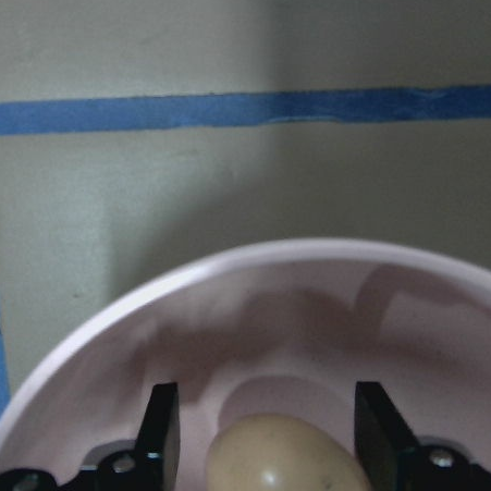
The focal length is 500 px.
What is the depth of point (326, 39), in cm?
15.2
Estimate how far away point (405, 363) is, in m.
0.166
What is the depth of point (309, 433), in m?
0.148
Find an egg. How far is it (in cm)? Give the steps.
Position in the image: (282, 464)
Edges: (208, 452), (348, 452)
Span in pixels = 348 - 208 = 140 px
Physical span ~ 4.2 cm
Depth = focal length * physical span / span in pixels = 500 * 4.2 / 140 = 15.0 cm
